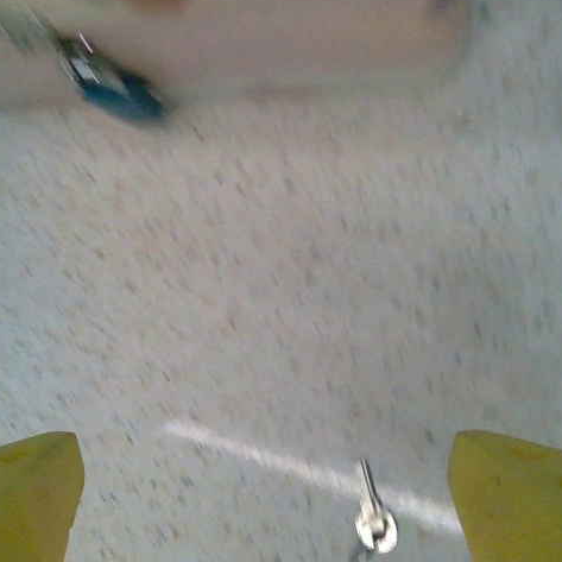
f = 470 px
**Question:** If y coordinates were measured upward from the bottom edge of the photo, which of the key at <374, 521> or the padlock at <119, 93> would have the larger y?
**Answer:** The padlock.

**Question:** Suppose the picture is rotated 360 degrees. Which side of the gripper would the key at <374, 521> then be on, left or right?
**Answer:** Right.

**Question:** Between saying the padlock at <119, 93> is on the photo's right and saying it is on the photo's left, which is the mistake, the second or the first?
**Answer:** The first.

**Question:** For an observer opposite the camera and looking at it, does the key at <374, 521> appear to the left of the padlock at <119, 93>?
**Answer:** Yes.

